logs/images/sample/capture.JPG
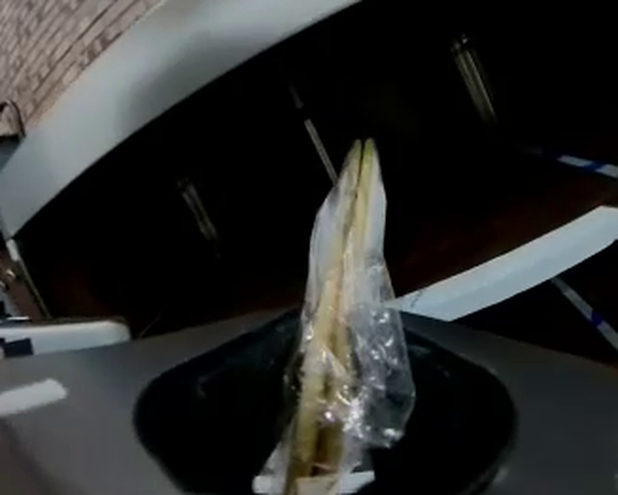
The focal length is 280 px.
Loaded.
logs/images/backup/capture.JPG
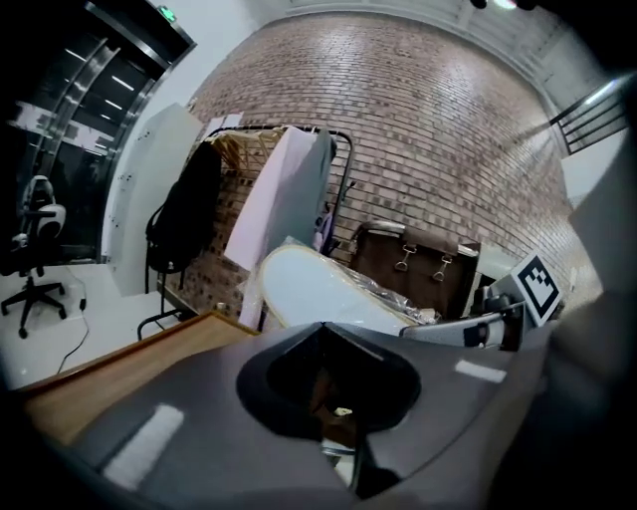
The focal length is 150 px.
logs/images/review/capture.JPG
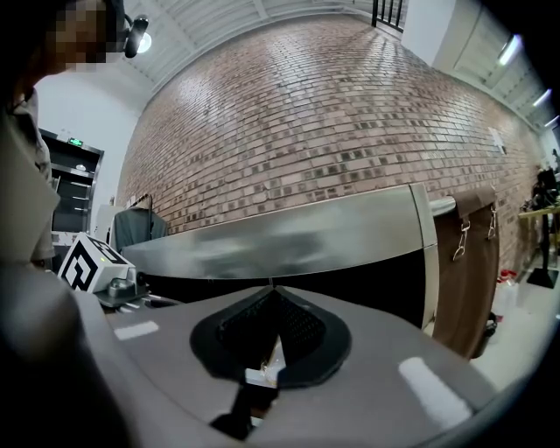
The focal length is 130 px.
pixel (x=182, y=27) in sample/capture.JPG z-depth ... 15.9cm
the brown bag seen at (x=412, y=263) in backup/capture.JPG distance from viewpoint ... 32.9cm
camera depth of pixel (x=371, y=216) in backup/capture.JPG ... 82.9cm
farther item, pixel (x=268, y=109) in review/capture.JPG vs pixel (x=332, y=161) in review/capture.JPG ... pixel (x=268, y=109) in review/capture.JPG
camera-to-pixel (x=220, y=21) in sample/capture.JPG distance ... 15.4cm
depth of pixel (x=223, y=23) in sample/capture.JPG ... 15.4cm
